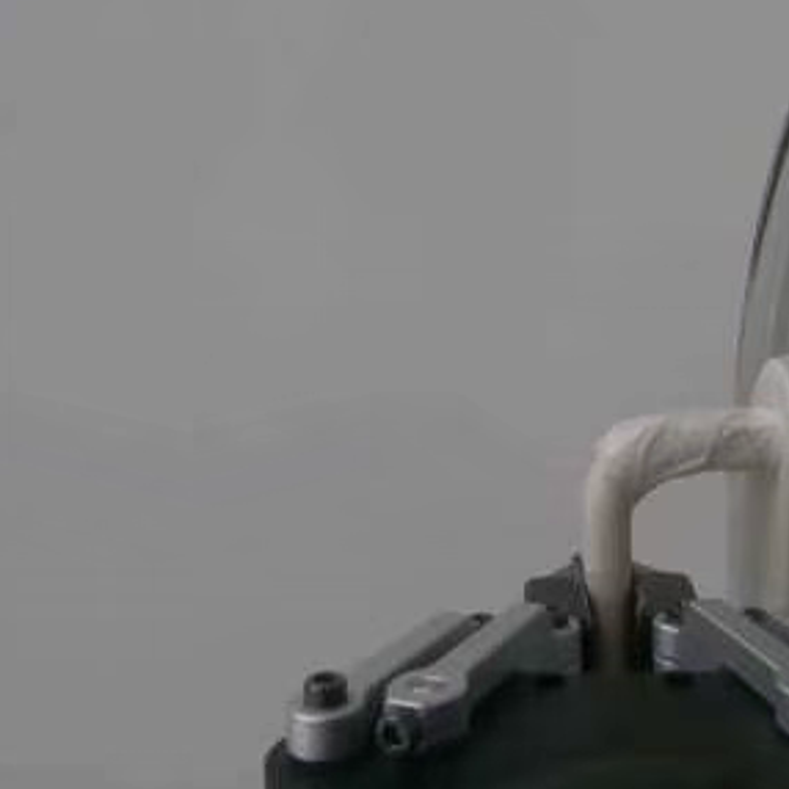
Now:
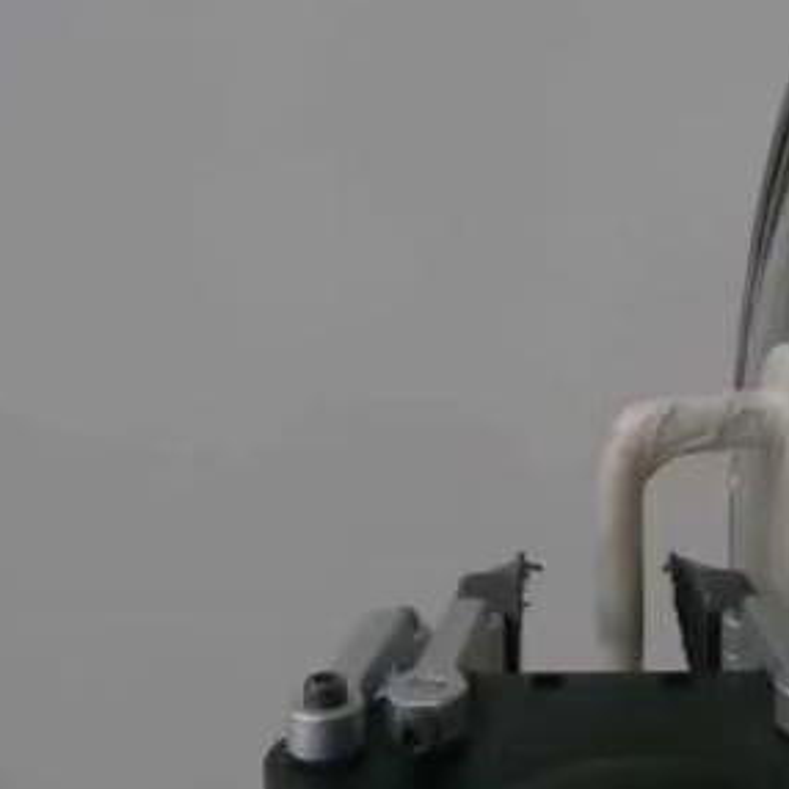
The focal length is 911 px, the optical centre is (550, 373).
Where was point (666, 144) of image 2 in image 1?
[682, 139]
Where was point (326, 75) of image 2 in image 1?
[336, 65]
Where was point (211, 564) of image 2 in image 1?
[216, 561]
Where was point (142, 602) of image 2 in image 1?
[146, 599]
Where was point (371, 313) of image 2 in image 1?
[379, 308]
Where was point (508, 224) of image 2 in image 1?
[521, 219]
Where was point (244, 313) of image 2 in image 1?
[250, 307]
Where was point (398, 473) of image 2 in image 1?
[406, 471]
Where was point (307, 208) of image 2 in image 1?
[315, 200]
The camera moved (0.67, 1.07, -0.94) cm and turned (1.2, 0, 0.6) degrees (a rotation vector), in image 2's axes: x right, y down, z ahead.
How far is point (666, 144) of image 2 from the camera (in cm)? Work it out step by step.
Match in image 1: (682, 139)
Lens distortion: small
Corrected for the turn = (682, 139) rotated by (-1.2, 0, -0.6) degrees = (679, 158)
Disparity in y = 158 − 144 = 14 px
Pixels from centre = 158 − 373 = -215 px
Depth = (focal length × move down − pixels from centre × move ahead) / disparity = (911 × 1.07 − (-215) × (-0.94)) / 14 = (974.77 − 202.1) / 14 = 772.67 / 14 = 55.2 cm
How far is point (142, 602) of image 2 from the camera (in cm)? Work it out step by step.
Match in image 1: (146, 599)
Lens distortion: small
Corrected for the turn = (146, 599) rotated by (-1.2, 0, -0.6) degrees = (146, 624)
Disparity in y = 624 − 602 = 22 px
Pixels from centre = 624 − 373 = 251 px
Depth = (focal length × move down − pixels from centre × move ahead) / disparity = (911 × 1.07 − 251 × (-0.94)) / 22 = (974.77 − (-235.94)) / 22 = 1210.71 / 22 = 55.0 cm
